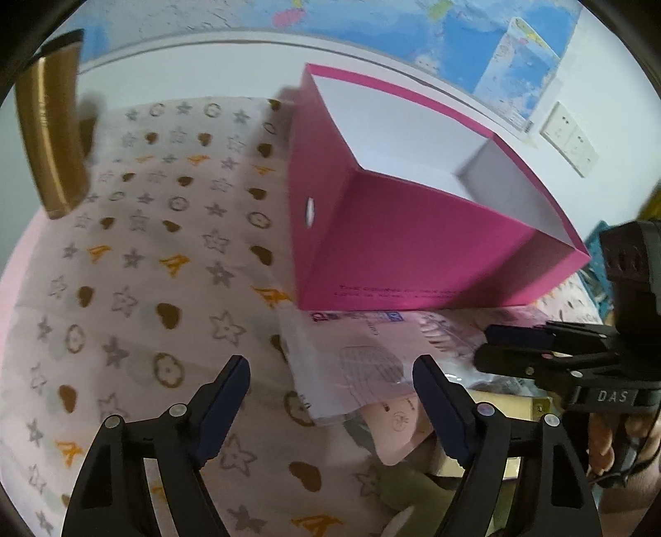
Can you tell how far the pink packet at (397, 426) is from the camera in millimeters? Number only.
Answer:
120
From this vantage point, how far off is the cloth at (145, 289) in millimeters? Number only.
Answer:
137
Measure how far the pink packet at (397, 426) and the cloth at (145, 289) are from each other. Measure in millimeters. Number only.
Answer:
178
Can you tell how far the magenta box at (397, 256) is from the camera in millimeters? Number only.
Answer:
123
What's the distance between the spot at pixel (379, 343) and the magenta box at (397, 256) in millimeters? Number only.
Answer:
50
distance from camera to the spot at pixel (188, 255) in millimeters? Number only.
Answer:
162
